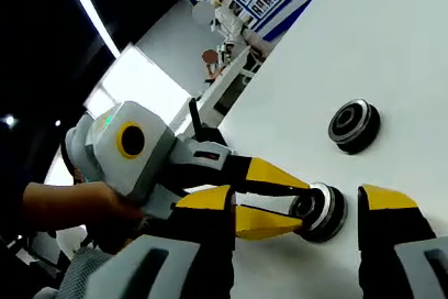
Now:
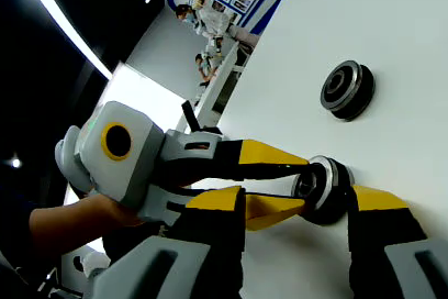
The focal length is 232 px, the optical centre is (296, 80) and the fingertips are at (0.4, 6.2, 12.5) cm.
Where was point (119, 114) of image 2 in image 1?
[136, 115]
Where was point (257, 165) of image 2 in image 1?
[263, 183]
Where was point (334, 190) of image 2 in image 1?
[329, 215]
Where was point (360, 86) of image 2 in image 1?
[368, 125]
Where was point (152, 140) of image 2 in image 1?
[163, 143]
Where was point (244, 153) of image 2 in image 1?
[252, 170]
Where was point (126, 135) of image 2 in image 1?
[141, 136]
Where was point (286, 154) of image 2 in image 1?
[290, 177]
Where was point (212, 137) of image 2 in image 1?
[222, 150]
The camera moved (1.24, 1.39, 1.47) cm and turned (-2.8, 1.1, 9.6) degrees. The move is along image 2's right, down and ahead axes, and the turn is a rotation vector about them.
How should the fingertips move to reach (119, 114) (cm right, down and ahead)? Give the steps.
Same point in image 1: (136, 115)
Lens distortion: too large to triangulate
Estimated depth: about 13.6 cm
Right of the camera: about -13.3 cm
Down from the camera: about 2.6 cm
Offset = (right, down, depth) - fingertips = (-13.3, 2.6, 13.6) - (0.4, 6.2, 12.5) = (-13.7, -3.6, 1.1) cm
Is that point where the fingertips would close? no
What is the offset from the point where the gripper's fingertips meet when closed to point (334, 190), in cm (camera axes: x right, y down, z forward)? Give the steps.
Same point in image 1: (329, 215)
Lens distortion: too large to triangulate
Estimated depth: about 11.6 cm
Right of the camera: about 2.1 cm
Down from the camera: about 6.1 cm
Offset = (right, down, depth) - fingertips = (2.1, 6.1, 11.6) - (0.4, 6.2, 12.5) = (1.7, -0.1, -0.9) cm
Is that point where the fingertips would close? yes
